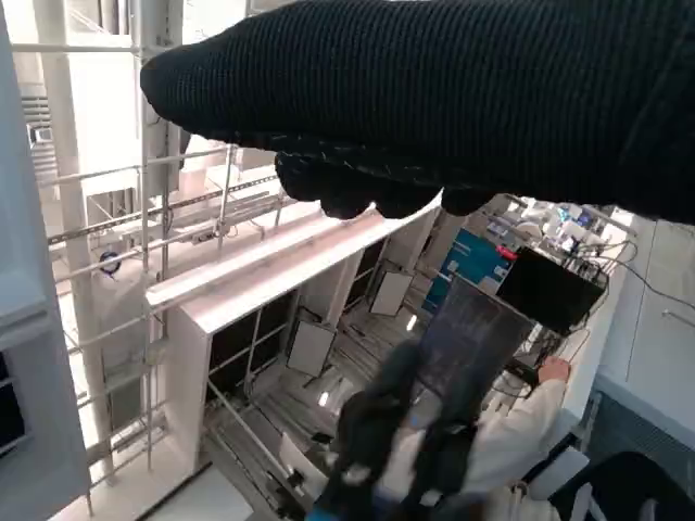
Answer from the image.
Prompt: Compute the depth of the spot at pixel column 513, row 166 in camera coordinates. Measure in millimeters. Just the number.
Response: 57

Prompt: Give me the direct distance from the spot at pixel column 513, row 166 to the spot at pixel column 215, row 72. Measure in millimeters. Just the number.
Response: 50

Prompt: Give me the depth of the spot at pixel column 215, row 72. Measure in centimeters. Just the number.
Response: 7.2

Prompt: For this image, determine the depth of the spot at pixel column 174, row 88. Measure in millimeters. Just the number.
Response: 77

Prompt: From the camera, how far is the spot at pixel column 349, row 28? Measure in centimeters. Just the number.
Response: 6.1

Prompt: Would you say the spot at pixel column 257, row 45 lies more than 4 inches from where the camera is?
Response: no

